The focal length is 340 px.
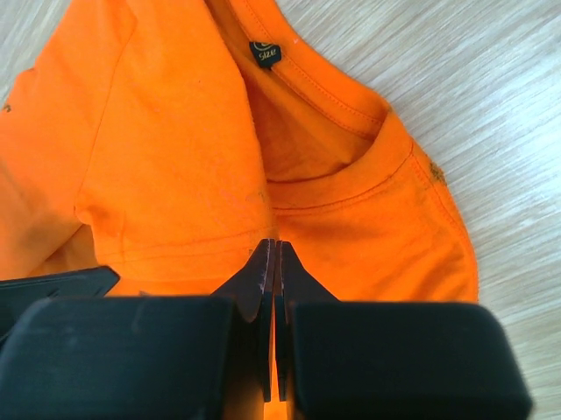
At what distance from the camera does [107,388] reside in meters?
0.03

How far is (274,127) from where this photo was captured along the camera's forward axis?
19.2 centimetres

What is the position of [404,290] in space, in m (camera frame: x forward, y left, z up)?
(0.192, -0.069, -0.046)

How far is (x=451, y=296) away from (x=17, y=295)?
26.2 centimetres

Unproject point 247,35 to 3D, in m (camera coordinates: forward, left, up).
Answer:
(0.183, 0.018, 0.093)

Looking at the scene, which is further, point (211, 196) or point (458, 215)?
point (211, 196)

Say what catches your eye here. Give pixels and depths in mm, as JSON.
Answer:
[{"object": "collar", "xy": [350, 105], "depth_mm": 177}, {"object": "label", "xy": [266, 53], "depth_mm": 180}]

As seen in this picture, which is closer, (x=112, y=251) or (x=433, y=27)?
(x=433, y=27)

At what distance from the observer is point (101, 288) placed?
23.7cm

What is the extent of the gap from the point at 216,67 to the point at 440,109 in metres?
0.12

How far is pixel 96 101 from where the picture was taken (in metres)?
0.23

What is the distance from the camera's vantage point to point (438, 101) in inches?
6.48

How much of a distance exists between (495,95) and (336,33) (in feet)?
0.27

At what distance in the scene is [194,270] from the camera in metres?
0.22

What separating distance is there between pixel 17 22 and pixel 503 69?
12.52 inches

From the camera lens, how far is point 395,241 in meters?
0.19

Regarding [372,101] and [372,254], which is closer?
[372,101]

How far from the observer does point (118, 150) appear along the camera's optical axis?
0.23 m
